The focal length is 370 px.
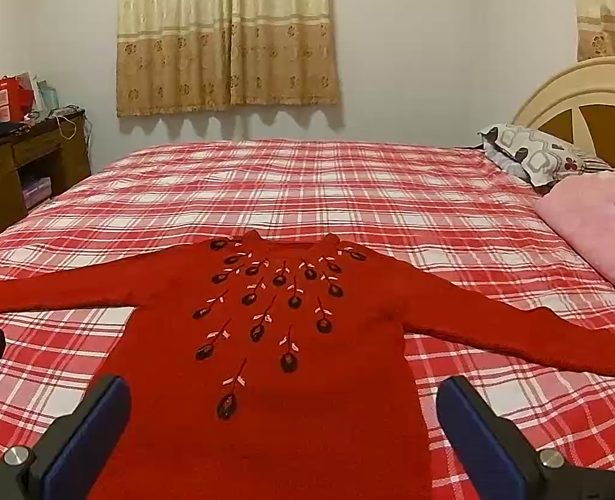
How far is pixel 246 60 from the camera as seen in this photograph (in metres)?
2.015

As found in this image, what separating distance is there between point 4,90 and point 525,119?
2.977m

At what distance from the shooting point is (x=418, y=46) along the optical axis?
6.479 feet

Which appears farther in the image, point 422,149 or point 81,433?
point 422,149

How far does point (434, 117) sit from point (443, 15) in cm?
69.8

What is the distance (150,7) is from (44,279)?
2.148 m

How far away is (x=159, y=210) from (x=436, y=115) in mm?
1973

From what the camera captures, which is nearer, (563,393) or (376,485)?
(376,485)

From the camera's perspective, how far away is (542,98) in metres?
1.312

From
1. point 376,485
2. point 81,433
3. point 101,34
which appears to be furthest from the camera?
point 101,34

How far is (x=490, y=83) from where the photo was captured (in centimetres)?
183.3

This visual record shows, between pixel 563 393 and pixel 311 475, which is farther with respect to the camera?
pixel 563 393

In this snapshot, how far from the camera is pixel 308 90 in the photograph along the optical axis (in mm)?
2098

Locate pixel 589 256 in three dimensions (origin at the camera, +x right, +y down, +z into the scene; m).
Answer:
(0.570, 0.005, 0.578)

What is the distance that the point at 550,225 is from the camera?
2.430 feet

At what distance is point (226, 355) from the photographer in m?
0.385

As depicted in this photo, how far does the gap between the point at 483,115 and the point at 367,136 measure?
0.768m

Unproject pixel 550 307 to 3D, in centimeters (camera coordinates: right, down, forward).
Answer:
(37.0, 8.0, 46.2)

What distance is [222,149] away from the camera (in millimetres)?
1370

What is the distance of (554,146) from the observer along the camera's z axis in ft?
3.196

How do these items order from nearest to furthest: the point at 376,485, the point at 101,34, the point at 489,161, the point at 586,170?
the point at 376,485, the point at 586,170, the point at 489,161, the point at 101,34

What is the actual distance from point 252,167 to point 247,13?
4.725 ft

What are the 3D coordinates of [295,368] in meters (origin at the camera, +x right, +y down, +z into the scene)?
(-0.012, 0.123, 0.370)
